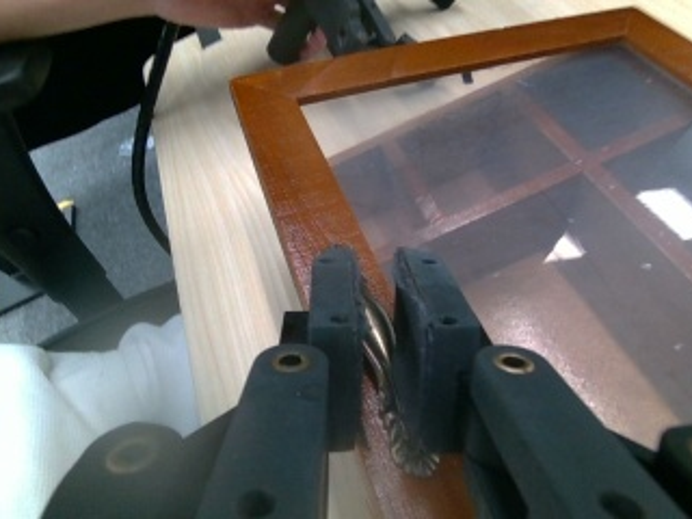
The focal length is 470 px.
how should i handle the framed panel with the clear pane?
hold it by the wooden frame and move it gently so you don't scratch or crack the clear pane.

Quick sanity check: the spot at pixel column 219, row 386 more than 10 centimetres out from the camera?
yes

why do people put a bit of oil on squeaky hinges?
oil cuts the friction between the metal parts, so they move quietly.

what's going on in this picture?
a black gripper is closed around a twisted metal handle on a brown wooden frame with a clear pane, lying on a light wood table.

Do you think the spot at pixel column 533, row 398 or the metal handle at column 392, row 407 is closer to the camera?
the spot at pixel column 533, row 398

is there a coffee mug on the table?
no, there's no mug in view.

